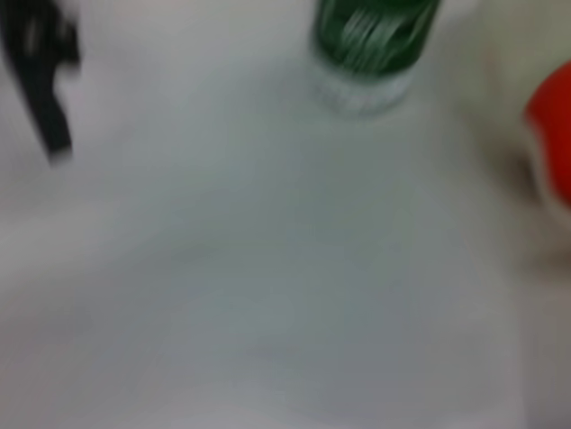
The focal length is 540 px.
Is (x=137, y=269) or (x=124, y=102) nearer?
(x=137, y=269)

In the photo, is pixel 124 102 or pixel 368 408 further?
pixel 124 102

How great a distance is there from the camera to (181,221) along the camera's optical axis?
0.269 m

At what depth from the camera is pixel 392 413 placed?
233 mm

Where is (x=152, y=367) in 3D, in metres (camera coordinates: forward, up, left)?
(0.238, -0.066, 0.058)

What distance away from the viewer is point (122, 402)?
0.232 meters

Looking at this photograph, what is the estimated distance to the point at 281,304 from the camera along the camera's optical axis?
0.253 m

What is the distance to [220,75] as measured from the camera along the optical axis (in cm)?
31.0

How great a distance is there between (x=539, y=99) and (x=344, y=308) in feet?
0.441

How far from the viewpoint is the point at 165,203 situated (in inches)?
10.76

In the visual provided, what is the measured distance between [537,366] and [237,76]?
212 millimetres

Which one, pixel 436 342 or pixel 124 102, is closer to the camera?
pixel 436 342

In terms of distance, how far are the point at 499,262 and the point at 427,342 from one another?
2.20 inches

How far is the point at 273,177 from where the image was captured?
282mm

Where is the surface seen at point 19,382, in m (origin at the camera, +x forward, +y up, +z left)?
(0.234, -0.071, 0.112)

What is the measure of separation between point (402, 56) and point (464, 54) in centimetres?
8.8

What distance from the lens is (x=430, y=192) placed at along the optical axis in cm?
28.2

